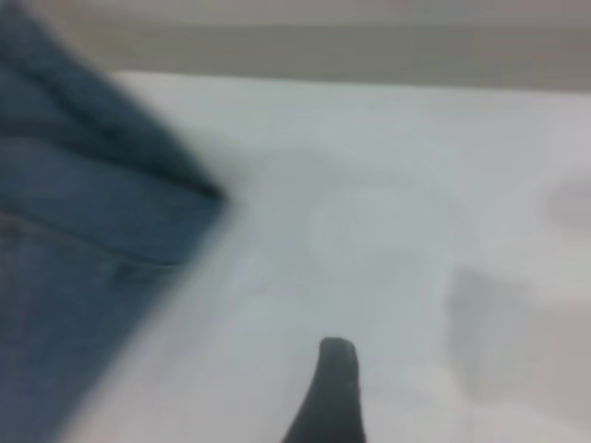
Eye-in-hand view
### how much behind the spot at 504,131 is the spot at 257,65
Approximately 6.9 centimeters.

### how much behind the spot at 397,418 is the spot at 51,83
Approximately 10.4 centimeters.

### 20 centimeters — is the spot at 355,301 closer than that to the camera? Return a boolean.
false

### Is the spot at 65,196 in front of the spot at 424,26, as seen from the camera? Return a boolean.
false

### Between the spot at 397,418 and the spot at 51,83, how far is it?
Just about 33.2 centimeters.

### Determine the distance from the spot at 424,26 to the spot at 257,65.
Estimated: 10.8 centimeters.

